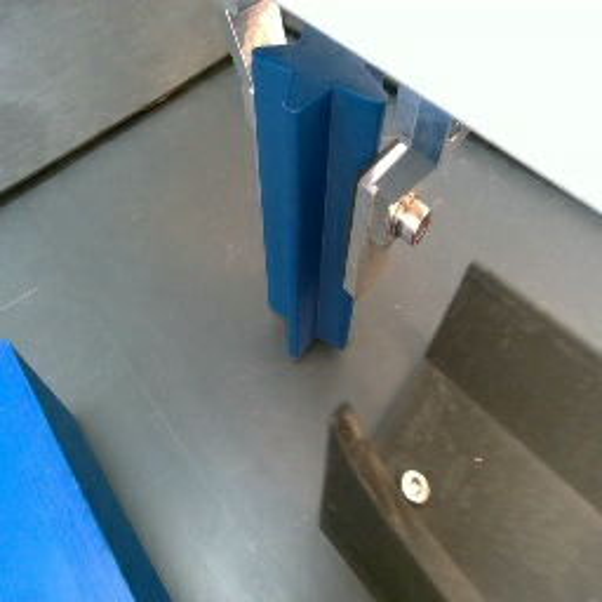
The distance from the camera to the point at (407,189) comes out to 109 millimeters.
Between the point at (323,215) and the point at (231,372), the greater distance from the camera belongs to the point at (231,372).
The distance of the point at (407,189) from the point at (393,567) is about 82 millimeters.
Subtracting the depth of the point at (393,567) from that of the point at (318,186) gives 28 millimeters.
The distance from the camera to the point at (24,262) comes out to 219 millimeters.
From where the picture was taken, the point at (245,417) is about 171 millimeters away.
